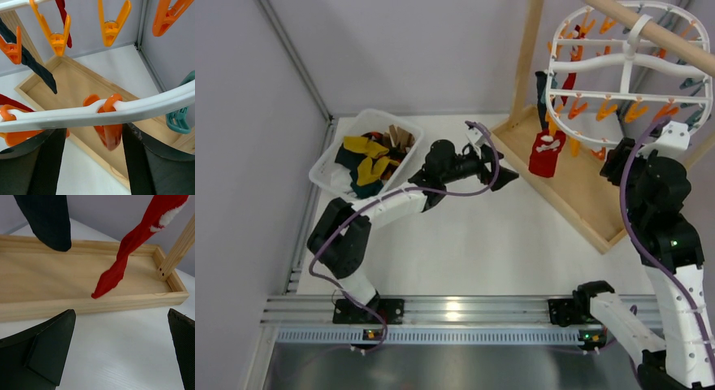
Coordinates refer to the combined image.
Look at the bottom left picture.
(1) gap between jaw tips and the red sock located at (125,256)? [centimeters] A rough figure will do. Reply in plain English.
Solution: About 7 cm straight-line.
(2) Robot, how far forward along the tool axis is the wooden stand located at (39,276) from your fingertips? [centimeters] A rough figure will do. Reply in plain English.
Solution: 22 cm or so.
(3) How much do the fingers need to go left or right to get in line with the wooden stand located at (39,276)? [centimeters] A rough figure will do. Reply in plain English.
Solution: Close to 22 cm to the left.
